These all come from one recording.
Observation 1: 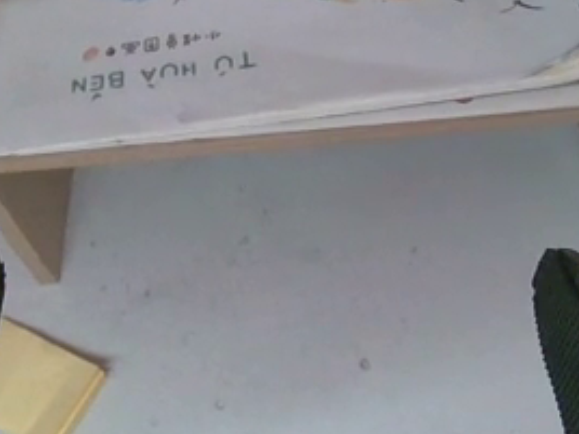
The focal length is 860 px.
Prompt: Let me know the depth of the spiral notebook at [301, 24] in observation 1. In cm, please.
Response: 38.7 centimetres

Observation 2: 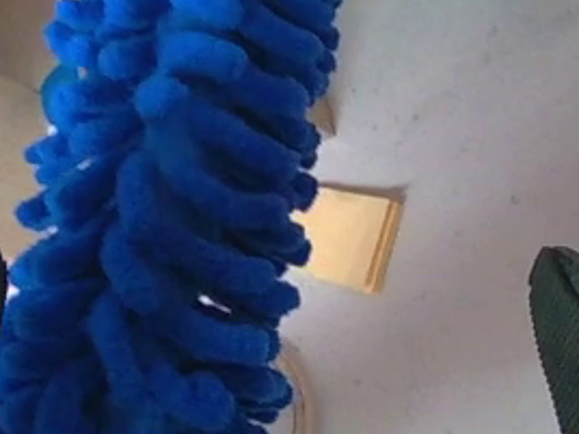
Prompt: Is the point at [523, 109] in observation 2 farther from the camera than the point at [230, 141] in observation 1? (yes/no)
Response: yes

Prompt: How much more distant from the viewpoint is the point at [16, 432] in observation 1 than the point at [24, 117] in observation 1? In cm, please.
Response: 6.4 centimetres

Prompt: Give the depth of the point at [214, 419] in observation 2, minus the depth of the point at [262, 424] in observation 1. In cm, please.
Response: -28.3 centimetres

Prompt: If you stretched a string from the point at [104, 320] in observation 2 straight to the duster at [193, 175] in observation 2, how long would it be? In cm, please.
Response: 3.2 centimetres

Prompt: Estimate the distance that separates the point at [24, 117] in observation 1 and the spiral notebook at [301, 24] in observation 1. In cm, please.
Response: 13.2 centimetres

